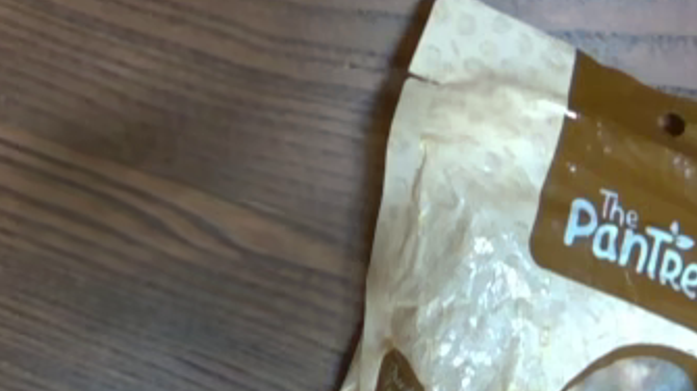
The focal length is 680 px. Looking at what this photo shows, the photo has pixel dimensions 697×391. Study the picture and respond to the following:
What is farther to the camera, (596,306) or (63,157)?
(63,157)

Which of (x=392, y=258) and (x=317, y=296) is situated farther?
(x=317, y=296)

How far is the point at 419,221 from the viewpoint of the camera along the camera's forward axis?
0.185 metres

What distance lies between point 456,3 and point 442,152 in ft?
0.141

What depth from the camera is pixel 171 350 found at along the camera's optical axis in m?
0.217

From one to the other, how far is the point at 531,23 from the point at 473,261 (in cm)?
7.6

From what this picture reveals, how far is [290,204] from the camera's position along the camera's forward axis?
0.694 feet

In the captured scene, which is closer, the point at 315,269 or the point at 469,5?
the point at 469,5

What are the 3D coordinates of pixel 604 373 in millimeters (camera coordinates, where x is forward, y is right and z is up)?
(188, 70, -49)

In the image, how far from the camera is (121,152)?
0.678 ft

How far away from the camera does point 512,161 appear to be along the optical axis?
7.25 inches

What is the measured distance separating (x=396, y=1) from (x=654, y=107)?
0.260 ft

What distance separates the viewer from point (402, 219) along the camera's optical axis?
191 millimetres

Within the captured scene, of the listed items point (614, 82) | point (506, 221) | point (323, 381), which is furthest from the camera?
point (323, 381)

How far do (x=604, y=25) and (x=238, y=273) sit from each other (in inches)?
5.21

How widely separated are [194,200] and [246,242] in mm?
21

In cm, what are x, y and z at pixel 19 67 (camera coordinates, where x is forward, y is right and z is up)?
(20.1, -10.1, 3.9)

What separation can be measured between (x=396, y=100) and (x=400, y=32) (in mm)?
20

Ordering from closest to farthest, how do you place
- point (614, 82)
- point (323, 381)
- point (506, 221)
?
point (506, 221) → point (614, 82) → point (323, 381)

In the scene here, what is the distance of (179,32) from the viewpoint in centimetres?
20.2

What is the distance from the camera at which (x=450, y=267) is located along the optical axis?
0.180m

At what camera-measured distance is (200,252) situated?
0.696ft

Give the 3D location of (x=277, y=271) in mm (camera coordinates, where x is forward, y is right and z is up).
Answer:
(214, -23, -24)
